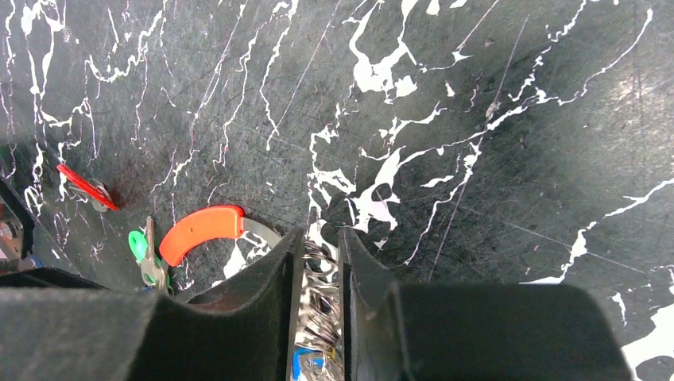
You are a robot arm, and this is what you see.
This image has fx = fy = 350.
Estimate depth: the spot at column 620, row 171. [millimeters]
Roughly 99 millimeters from the viewpoint.
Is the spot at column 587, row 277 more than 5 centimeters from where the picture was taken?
Yes.
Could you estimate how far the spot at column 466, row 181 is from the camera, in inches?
That's 4.8 inches.
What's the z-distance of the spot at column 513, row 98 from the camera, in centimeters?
Close to 10.6 centimeters.
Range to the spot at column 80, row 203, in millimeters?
I'd say 271 millimeters.
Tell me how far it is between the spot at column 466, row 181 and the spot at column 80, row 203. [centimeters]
Just about 29.1 centimeters.
